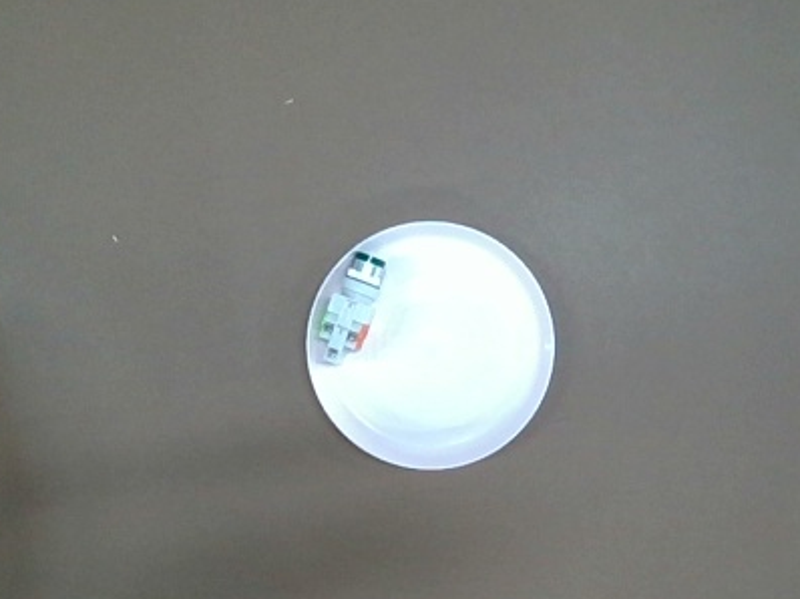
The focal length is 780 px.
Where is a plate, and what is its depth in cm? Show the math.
Position in the image: (445, 380)
Edge pixels: (306, 345), (553, 345)
Size in pixels = 553 − 306 = 247 px
Real size ≈ 18.4 cm
Depth = focal length × real size / size in pixels = 780 × 18.4 / 247 = 58.1 cm
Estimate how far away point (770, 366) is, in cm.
60.1
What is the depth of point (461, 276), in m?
0.59
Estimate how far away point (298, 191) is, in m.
0.59
